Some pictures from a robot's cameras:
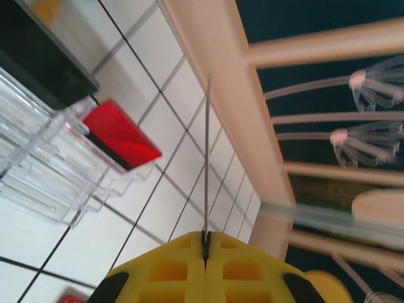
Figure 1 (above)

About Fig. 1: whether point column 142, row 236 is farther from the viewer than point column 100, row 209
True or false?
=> true
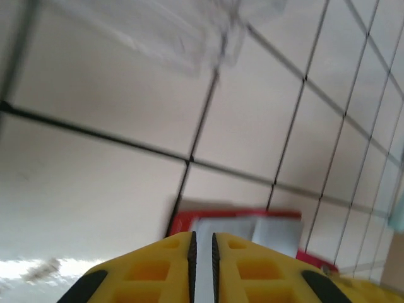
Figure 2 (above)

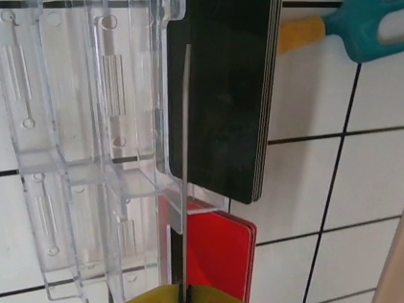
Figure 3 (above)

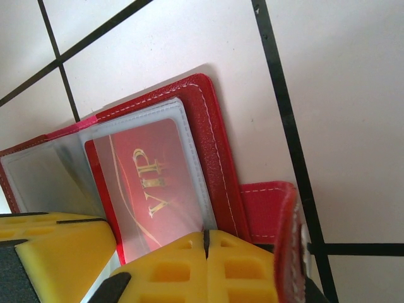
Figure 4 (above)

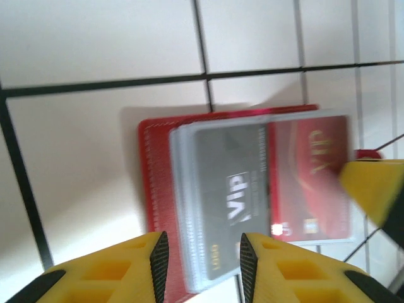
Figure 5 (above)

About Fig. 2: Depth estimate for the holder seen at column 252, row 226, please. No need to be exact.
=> about 20 centimetres
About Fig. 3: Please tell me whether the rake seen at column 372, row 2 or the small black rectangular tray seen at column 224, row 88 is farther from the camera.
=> the rake
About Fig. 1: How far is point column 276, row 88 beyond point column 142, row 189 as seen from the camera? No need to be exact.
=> about 8 centimetres
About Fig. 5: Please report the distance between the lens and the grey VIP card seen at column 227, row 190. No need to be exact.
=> about 14 centimetres
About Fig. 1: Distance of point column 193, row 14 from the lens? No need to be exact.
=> about 42 centimetres
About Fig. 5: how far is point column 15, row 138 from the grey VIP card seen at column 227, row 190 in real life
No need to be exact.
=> about 10 centimetres
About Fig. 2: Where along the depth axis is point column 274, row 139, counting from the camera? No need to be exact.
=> about 21 centimetres
